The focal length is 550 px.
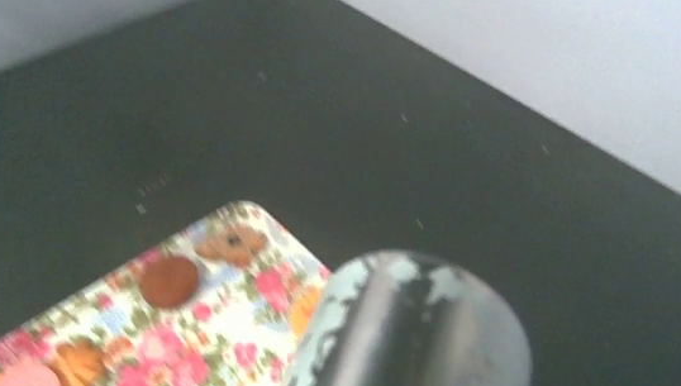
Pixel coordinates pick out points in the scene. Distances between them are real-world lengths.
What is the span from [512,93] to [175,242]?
437 millimetres

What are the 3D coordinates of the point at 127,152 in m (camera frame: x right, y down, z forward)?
(-0.208, -0.040, 0.540)

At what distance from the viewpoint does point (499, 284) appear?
460 mm

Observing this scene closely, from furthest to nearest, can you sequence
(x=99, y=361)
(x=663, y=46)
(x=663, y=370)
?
(x=663, y=46), (x=663, y=370), (x=99, y=361)

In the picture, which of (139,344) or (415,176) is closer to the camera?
(139,344)

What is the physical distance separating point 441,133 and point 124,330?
0.364m

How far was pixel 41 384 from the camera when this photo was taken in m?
0.360

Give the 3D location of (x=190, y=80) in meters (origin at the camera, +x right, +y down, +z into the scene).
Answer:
(-0.170, -0.128, 0.624)

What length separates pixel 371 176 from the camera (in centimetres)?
53.8

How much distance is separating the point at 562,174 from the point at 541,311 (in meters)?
0.175

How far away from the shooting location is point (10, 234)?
1.527 ft

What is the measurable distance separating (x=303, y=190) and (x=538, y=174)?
24.0cm

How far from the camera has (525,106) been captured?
629 millimetres

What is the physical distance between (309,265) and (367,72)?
0.294 m

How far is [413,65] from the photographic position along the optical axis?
2.212 feet

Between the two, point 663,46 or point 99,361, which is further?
point 663,46

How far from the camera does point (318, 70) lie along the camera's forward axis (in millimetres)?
653

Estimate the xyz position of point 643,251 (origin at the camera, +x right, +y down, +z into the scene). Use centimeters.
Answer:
(27.8, 5.3, 49.3)

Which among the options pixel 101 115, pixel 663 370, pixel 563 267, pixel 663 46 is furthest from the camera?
pixel 101 115

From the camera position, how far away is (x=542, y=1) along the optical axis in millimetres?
577

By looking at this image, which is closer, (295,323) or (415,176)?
(295,323)

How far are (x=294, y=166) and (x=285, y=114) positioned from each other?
0.261 feet

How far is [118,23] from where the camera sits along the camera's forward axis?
759mm
